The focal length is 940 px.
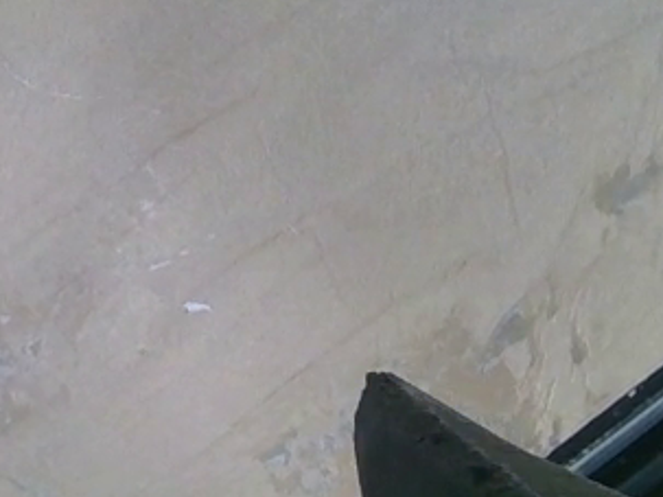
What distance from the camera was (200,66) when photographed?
252 mm

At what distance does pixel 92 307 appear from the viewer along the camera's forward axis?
27.8 cm

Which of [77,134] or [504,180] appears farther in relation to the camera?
[504,180]

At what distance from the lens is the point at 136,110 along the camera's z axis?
9.93 inches

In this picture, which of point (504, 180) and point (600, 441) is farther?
point (600, 441)

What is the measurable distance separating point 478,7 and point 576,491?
18.8 centimetres

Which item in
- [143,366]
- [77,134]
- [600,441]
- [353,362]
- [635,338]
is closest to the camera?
[77,134]

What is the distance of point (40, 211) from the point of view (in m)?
0.258

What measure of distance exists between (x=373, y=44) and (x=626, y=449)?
0.647 feet

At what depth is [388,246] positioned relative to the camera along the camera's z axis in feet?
0.978

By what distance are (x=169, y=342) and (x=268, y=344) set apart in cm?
3.2

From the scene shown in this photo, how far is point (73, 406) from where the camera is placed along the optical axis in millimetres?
293

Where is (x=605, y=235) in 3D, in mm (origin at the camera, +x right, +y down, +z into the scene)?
(82, -4, 320)

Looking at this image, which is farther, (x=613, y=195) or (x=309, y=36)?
(x=613, y=195)

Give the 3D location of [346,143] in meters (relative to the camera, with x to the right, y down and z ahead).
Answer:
(0.003, -0.030, 0.277)

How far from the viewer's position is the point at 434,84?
276 mm

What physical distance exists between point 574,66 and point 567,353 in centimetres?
10.2

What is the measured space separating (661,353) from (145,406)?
0.177 m

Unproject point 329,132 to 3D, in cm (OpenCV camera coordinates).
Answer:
(-0.2, -3.3, 27.4)

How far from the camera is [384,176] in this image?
0.938 feet

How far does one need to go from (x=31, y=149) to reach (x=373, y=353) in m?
0.131

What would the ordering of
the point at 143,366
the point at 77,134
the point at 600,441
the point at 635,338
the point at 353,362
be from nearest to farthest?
the point at 77,134, the point at 143,366, the point at 353,362, the point at 635,338, the point at 600,441

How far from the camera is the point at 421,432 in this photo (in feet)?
0.407
